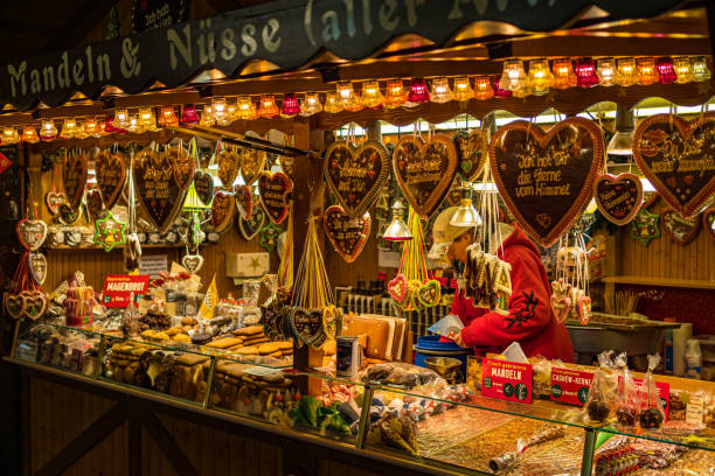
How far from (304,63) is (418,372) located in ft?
6.19

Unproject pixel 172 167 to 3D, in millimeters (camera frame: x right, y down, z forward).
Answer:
(-1193, -455, 4375)

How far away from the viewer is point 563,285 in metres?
4.08

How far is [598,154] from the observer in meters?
2.83

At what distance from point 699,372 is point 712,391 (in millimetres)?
4260

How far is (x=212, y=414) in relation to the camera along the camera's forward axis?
404cm

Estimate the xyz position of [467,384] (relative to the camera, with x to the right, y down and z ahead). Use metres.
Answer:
(0.63, 0.84, 3.87)

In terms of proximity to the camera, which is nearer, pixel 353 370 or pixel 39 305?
pixel 353 370

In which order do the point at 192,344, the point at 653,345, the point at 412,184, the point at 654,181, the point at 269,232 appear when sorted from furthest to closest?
the point at 269,232
the point at 653,345
the point at 192,344
the point at 412,184
the point at 654,181

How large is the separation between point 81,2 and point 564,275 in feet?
13.5

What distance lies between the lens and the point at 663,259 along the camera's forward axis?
8.31 meters

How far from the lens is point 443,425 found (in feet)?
10.7

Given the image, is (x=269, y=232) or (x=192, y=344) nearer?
(x=192, y=344)

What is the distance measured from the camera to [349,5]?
2.72m

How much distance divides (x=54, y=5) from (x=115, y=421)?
3283mm

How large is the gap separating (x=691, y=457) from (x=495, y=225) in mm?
1624

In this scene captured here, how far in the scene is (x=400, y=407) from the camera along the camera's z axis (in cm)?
327

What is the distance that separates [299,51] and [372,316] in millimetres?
2798

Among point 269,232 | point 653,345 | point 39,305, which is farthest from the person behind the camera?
point 269,232

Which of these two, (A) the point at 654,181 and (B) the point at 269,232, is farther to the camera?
(B) the point at 269,232

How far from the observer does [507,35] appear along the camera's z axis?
2.44 metres

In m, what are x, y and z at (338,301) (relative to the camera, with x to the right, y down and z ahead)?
(-0.29, 0.95, 10.11)

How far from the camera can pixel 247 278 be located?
9.87 m
